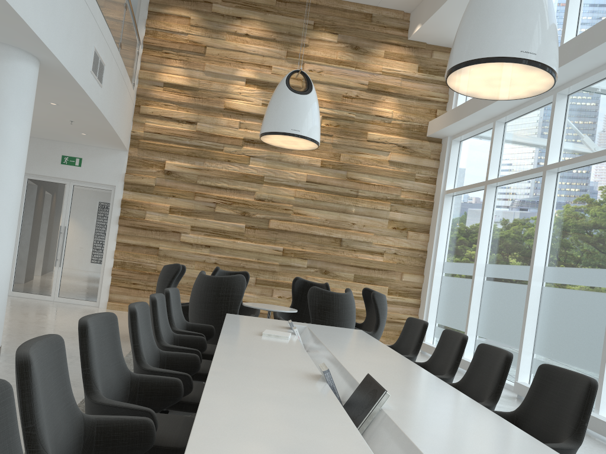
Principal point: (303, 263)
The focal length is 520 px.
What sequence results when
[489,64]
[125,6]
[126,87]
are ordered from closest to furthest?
[489,64]
[125,6]
[126,87]

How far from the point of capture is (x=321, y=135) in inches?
413

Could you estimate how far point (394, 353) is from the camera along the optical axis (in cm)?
436

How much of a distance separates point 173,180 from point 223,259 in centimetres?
183

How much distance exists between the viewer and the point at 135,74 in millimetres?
10116

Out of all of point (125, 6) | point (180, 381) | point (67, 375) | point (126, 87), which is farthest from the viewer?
point (126, 87)

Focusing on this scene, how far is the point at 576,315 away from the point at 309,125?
424 cm

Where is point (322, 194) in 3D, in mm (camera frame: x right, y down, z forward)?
(383, -1367, 10459)

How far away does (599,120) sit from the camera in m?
6.59

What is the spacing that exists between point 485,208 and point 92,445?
26.1 feet

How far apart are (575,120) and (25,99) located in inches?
264

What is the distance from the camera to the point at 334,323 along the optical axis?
6.20 m

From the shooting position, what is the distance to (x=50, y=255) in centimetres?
1024

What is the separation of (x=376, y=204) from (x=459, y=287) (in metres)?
2.34

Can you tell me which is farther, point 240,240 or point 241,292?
point 240,240

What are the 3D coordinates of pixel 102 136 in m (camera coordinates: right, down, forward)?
(-3.45, -2.19, 9.05)

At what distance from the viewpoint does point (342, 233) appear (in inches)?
413

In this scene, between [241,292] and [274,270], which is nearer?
[241,292]

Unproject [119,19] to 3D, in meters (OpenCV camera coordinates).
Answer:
(-2.76, -3.67, 7.90)

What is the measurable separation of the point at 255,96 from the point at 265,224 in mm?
2528

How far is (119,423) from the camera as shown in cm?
220

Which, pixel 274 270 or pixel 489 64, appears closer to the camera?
pixel 489 64

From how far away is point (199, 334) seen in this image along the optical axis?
478 cm
